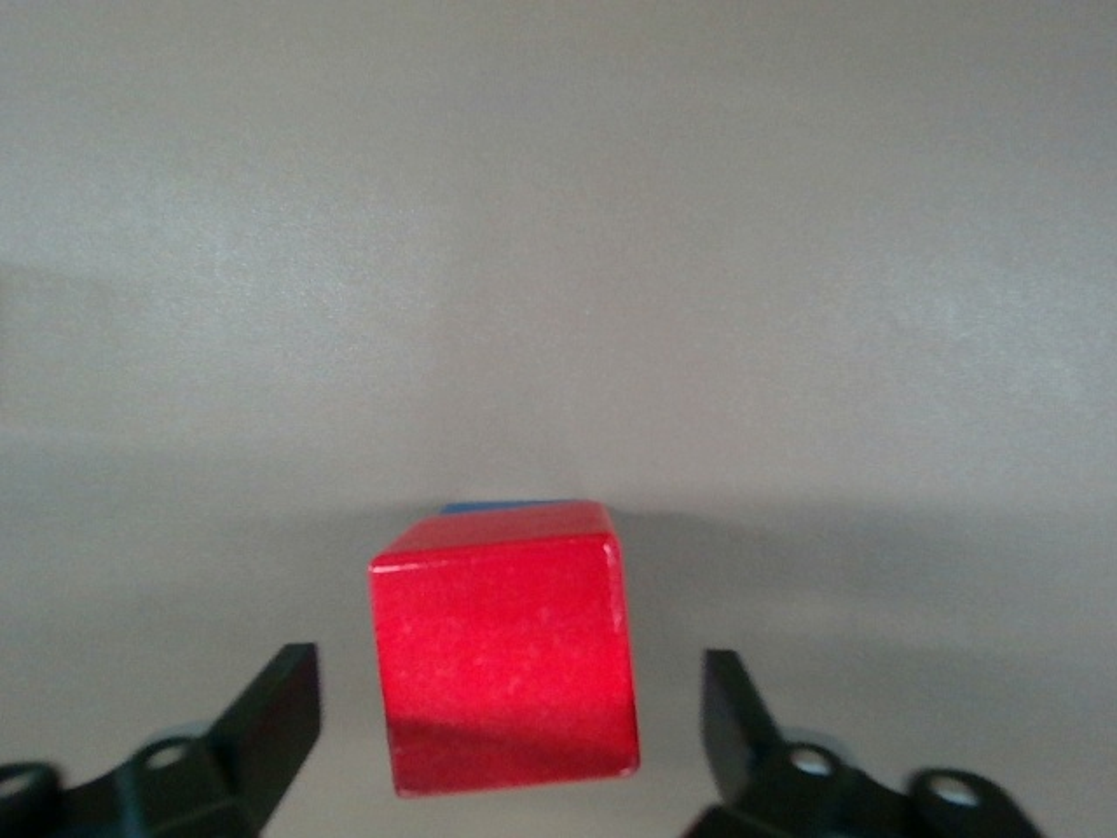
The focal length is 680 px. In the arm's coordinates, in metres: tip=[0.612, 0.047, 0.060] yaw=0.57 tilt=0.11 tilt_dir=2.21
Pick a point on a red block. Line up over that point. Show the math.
Red block: at (503, 646)
Spot straight below the gripper: (518, 667)
Gap right in the image ~ -0.001 m
Gap up in the image ~ 0.015 m
Image right, in the arm's axes = (cos(yaw), sin(yaw)) = (cos(0.57), sin(0.57)) = (0.842, 0.540)
Image up, in the arm's axes = (-sin(yaw), cos(yaw)) = (-0.540, 0.842)
Move = gap right * image right + gap up * image up = -0.001 * (0.842, 0.540) + 0.015 * (-0.540, 0.842) = (-0.009, 0.012) m
Target = tip + move = (0.612, 0.047) + (-0.009, 0.012) = (0.603, 0.059) m
Length of the move = sqrt((-0.009)**2 + 0.012**2) = 0.015 m
Lined up already (within 0.02 m)? 0.015 < 0.02, so yes
